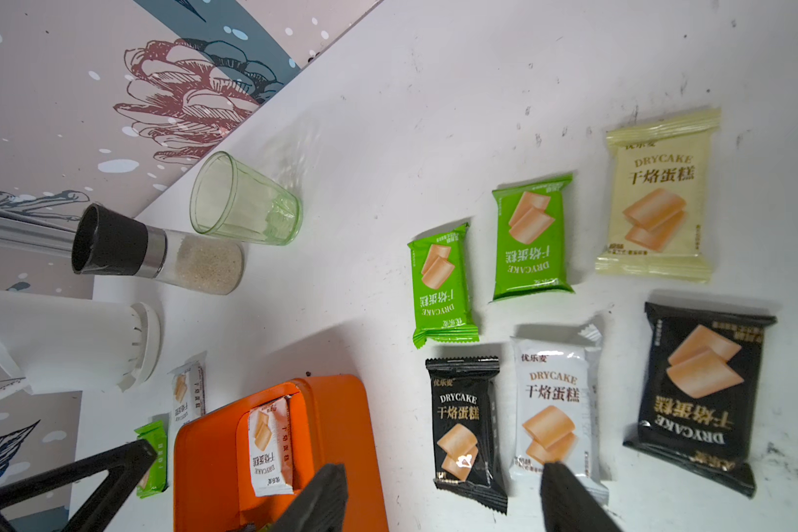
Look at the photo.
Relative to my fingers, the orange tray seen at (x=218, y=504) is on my left.
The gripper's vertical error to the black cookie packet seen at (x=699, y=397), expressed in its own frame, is 1.1 in down.
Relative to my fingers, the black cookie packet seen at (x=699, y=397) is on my right.
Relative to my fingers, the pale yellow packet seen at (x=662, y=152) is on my right.
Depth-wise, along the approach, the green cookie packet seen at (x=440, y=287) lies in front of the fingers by 6.2 in.
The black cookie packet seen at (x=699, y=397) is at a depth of 6.4 in.
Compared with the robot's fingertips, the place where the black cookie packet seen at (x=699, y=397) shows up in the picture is higher.
